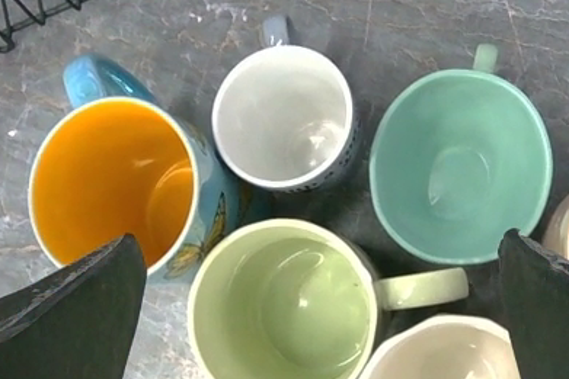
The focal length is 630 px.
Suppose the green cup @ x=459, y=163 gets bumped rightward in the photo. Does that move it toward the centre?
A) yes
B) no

B

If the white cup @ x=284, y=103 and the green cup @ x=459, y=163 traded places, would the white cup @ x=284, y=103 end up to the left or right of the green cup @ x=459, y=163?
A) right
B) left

A

